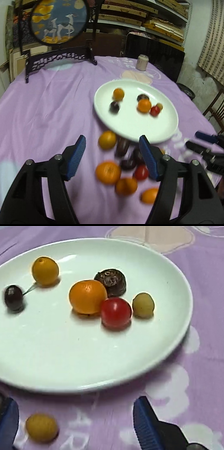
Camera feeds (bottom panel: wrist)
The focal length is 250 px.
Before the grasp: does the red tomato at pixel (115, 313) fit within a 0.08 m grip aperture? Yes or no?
Yes
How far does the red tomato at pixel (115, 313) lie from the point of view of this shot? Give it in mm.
About 244 mm
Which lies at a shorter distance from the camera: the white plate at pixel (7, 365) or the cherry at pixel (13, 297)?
The white plate
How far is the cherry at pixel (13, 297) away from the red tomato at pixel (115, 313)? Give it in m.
About 0.121 m
